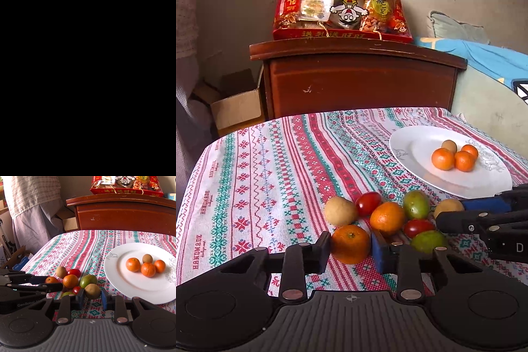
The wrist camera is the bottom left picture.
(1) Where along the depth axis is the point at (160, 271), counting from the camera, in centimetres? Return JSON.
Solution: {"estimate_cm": 17.7}
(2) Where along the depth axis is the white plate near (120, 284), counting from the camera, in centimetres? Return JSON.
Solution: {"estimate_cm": 17.8}
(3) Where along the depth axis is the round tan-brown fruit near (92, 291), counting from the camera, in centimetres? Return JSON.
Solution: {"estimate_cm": 13.4}
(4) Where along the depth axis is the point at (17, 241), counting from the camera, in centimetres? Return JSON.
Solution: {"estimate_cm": 55.6}
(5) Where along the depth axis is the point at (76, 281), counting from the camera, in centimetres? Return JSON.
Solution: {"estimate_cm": 19.7}
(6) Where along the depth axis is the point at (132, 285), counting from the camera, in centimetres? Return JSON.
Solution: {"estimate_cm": 17.5}
